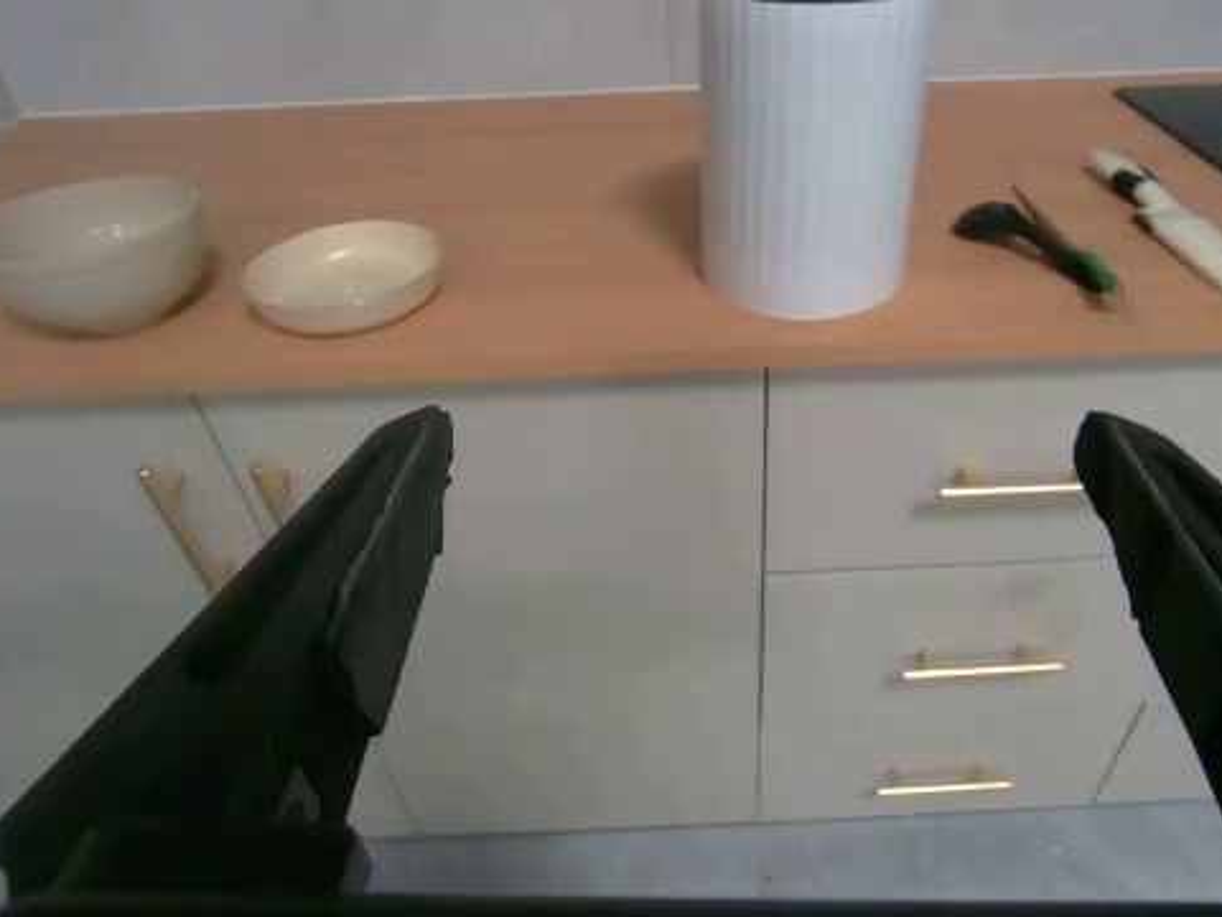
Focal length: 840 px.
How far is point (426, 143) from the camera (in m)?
0.823
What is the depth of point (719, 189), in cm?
51.4
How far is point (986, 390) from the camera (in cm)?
55.8
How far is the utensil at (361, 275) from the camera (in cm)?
53.6
